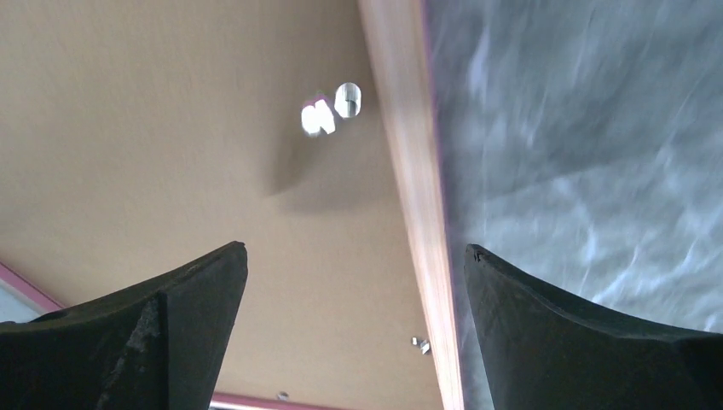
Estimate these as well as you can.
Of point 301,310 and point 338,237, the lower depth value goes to point 338,237.
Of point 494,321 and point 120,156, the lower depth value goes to point 494,321.
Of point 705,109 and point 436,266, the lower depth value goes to point 705,109.
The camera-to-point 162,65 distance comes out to 13.5 centimeters.
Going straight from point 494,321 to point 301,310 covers 15.4 centimeters.
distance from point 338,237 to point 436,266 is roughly 5.0 centimeters
